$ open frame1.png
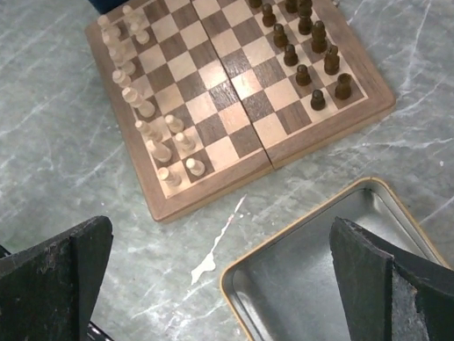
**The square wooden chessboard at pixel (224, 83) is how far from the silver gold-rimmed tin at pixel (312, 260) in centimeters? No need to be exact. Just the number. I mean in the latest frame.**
22

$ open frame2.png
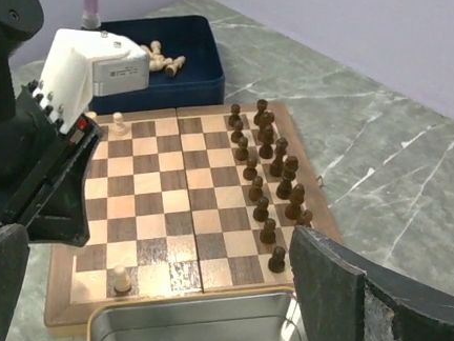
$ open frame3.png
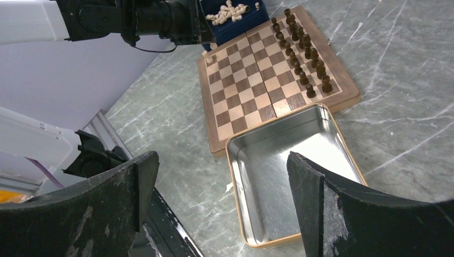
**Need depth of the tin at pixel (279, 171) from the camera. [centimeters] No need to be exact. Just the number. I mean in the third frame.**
40

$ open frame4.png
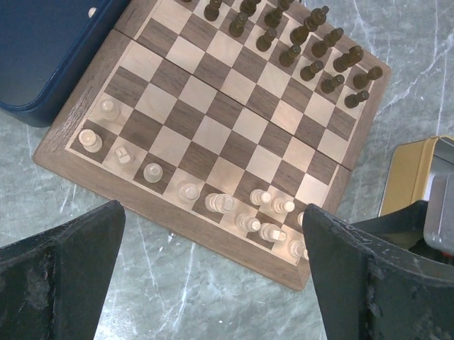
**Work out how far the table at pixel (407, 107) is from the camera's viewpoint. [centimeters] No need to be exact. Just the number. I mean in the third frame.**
37

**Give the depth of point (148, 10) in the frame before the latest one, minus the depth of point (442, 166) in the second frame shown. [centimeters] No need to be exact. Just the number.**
-22

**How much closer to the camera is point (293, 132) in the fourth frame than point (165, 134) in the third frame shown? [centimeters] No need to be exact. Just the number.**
24

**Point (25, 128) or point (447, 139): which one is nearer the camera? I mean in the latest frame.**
point (25, 128)

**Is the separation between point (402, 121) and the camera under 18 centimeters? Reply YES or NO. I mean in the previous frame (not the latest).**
NO

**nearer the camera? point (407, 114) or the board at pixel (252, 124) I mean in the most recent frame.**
board at pixel (252, 124)

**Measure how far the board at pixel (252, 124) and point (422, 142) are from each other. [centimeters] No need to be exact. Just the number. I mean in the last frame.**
21

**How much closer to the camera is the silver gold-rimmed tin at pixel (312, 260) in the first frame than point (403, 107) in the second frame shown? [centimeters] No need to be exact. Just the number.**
27

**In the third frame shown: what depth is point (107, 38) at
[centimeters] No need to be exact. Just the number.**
66

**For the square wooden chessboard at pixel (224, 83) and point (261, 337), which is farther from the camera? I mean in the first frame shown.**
square wooden chessboard at pixel (224, 83)

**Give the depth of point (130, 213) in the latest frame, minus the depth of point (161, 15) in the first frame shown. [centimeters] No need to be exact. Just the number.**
-18

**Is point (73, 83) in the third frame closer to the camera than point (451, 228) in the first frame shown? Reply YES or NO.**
NO

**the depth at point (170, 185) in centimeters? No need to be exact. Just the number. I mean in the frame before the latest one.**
49

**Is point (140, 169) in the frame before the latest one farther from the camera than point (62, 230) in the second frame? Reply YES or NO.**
NO

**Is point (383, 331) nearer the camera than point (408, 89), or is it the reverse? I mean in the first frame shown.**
point (383, 331)

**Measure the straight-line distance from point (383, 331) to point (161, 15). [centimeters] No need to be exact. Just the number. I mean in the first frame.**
47

